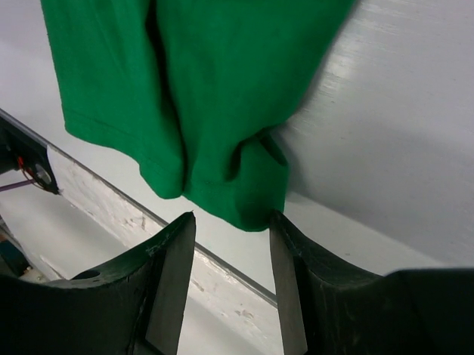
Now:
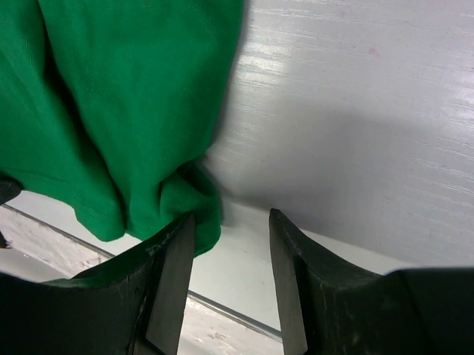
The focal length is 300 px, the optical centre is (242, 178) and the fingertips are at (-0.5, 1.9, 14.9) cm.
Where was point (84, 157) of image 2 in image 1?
[163, 111]
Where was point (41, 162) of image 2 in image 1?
[113, 115]
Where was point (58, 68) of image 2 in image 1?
[158, 19]
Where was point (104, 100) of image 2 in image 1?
[194, 56]
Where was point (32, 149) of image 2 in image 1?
[107, 100]
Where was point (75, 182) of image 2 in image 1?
[145, 136]
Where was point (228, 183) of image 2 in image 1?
[302, 156]
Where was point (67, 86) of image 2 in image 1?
[162, 38]
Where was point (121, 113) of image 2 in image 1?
[209, 71]
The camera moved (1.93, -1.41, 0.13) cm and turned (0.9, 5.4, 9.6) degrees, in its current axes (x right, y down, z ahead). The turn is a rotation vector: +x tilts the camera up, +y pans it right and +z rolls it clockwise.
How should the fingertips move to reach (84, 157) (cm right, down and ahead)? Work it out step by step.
Match in image 1: (163, 111)
Lens distortion: small
With the camera's turn undone = (163, 111) rotated by (-0.9, -5.4, -9.6) degrees = (122, 131)
Shift in x = 122 - 84 = 38 px
Pixels from centre = 122 - 242 = -120 px
Depth = (focal length * move right - pixels from centre * move ahead) / shift = (300 * 1.93 - (-120) * 0.13) / 38 = (579 - (-15.6)) / 38 = 594.6 / 38 = 15.6 cm
Right of the camera = (x - centre x) * depth / focal length = (84 - 242) * 15.6 / 300 = -8.2 cm
Down from the camera = (y - centre y) * depth / focal length = (157 - 178) * 15.6 / 300 = -1.1 cm
From the fingertips = (right, down, depth) - fingertips = (-8.2, -1.1, 15.6) - (-0.5, 1.9, 14.9) = (-7.7, -3.0, 0.7) cm
Is that point where the fingertips would close? no
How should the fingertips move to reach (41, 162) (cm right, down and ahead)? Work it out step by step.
Match in image 1: (113, 115)
Lens distortion: small
With the camera's turn undone = (113, 115) rotated by (-0.9, -5.4, -9.6) degrees = (70, 143)
Shift in x = 70 - 41 = 29 px
Pixels from centre = 70 - 242 = -172 px
Depth = (focal length * move right - pixels from centre * move ahead) / shift = (300 * 1.93 - (-172) * 0.13) / 29 = (579 - (-22.36)) / 29 = 601.36 / 29 = 20.7 cm
Right of the camera: about -14.1 cm
Down from the camera: about -1.1 cm
From the fingertips = (right, down, depth) - fingertips = (-14.1, -1.1, 20.7) - (-0.5, 1.9, 14.9) = (-13.6, -3.0, 5.8) cm
Is that point where the fingertips would close? no
